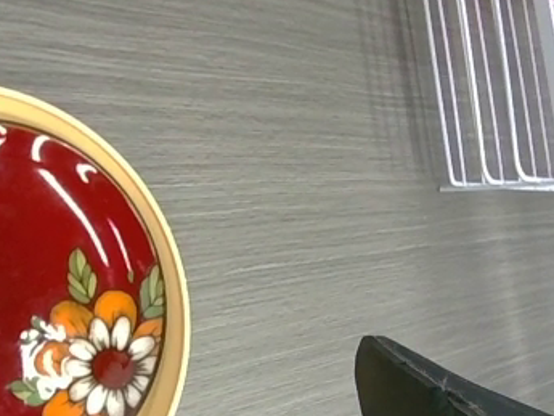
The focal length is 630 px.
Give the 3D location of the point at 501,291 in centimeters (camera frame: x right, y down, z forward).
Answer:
(18.8, 7.2, 55.9)

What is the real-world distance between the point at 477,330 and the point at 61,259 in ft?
1.191

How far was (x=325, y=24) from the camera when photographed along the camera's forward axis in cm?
46.6

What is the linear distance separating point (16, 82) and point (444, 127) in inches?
13.58

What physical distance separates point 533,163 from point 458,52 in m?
0.136

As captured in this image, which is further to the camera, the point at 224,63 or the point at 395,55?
the point at 395,55

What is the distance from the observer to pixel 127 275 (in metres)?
0.296

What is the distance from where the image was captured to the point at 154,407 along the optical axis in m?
0.284

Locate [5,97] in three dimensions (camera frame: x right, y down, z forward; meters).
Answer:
(-0.117, -0.048, 0.263)

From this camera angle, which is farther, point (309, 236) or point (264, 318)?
point (309, 236)

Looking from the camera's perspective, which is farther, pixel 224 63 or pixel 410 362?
pixel 224 63

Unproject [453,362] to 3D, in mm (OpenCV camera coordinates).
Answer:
(133, 118, 493)

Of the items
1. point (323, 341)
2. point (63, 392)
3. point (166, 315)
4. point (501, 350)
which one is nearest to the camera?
point (63, 392)

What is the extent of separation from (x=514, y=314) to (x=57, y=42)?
0.438 metres

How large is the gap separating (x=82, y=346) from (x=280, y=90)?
219 millimetres

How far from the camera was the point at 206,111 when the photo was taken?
375mm

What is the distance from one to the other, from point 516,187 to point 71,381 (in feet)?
1.330

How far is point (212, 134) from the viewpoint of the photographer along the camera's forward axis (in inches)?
14.77

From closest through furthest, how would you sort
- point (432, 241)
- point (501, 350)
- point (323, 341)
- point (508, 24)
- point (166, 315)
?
point (166, 315)
point (323, 341)
point (432, 241)
point (501, 350)
point (508, 24)

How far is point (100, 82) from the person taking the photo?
1.079 feet

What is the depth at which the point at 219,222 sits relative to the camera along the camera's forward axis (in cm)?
36.4

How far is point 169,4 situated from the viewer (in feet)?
1.221

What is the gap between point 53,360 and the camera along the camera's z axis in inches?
10.49
